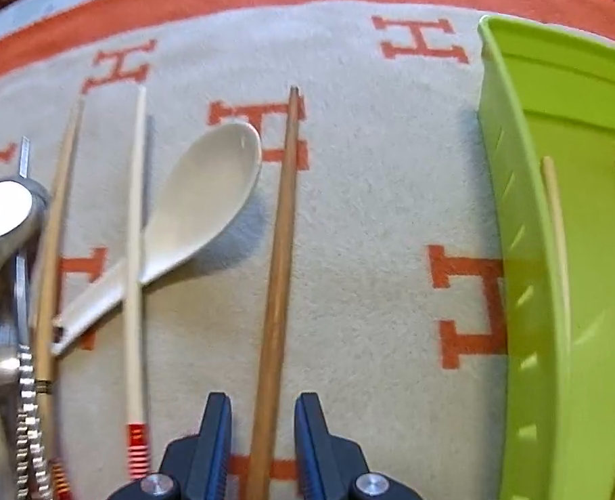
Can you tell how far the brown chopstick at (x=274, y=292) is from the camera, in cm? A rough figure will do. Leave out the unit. 14
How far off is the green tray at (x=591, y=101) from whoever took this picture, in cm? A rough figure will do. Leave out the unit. 15
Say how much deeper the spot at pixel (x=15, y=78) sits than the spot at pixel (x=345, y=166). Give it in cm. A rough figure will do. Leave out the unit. 7
